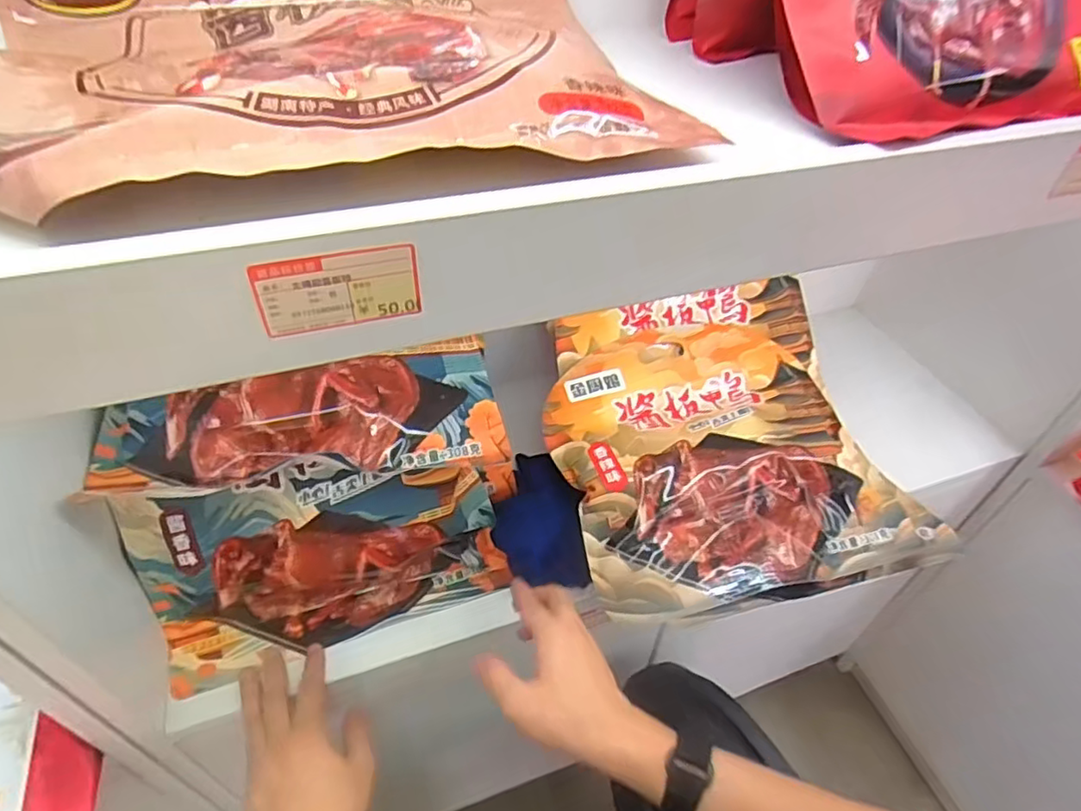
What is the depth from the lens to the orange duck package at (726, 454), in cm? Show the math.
Edges: (602, 601), (947, 524)
True size across the view ≈ 35.3 cm
Apparent size = √((947 - 602)² + (601 - 524)²) = 353 px
Focal length ≈ 620 px
Depth = focal length · true size / apparent size = 620 · 35.3 / 353 = 62.0 cm
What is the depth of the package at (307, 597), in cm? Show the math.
Edges: (142, 590), (506, 560)
True size across the view ≈ 31.4 cm
Apparent size = √((506 - 142)² + (590 - 560)²) = 365 px
Depth = focal length · true size / apparent size = 620 · 31.4 / 365 = 53.3 cm
